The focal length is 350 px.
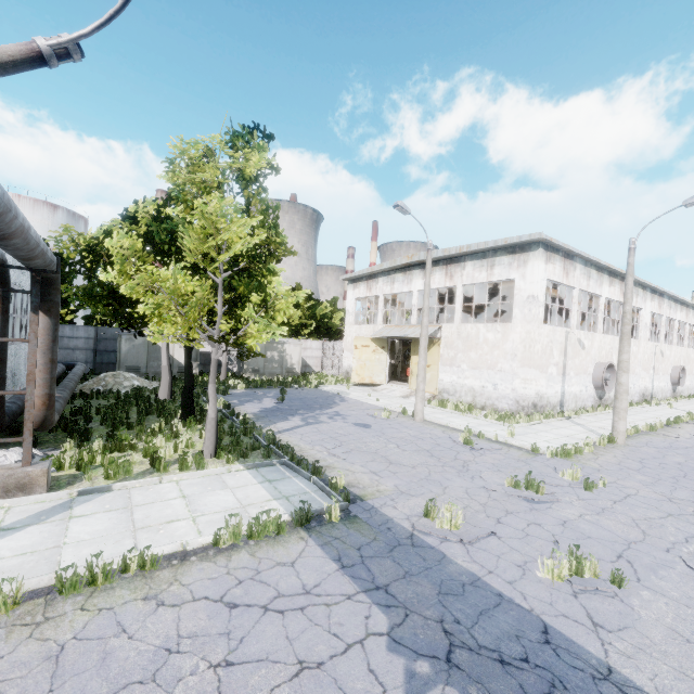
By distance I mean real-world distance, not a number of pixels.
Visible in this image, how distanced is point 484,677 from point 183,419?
1306 centimetres

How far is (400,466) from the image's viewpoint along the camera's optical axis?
416 inches

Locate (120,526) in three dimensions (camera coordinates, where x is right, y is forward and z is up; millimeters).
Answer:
(-4194, 6438, -3329)

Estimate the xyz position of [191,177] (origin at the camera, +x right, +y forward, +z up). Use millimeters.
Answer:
(-4053, 9039, 4421)

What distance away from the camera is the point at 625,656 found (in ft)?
14.1

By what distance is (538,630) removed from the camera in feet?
15.1

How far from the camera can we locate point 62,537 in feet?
19.7

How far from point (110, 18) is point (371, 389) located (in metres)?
25.3

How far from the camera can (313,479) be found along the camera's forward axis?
8.88 m

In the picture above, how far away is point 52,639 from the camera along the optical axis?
404 cm

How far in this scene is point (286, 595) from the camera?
16.3 ft

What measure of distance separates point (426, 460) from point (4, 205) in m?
11.2

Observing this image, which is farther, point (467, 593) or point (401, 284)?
point (401, 284)

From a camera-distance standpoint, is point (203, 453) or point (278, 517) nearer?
point (278, 517)

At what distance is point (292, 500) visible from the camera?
25.9 ft

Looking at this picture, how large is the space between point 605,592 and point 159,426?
13.1 metres

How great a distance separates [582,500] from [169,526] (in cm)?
971

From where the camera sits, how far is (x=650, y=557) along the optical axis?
6.49 meters

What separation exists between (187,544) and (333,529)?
2.61 meters

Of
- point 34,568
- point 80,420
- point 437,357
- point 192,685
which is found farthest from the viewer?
point 437,357

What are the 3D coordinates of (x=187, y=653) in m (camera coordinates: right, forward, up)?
(-1.83, 3.97, -3.51)

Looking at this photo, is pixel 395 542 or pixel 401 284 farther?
pixel 401 284

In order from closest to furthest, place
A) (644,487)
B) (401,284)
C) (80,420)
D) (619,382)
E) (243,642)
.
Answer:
(243,642) → (644,487) → (80,420) → (619,382) → (401,284)
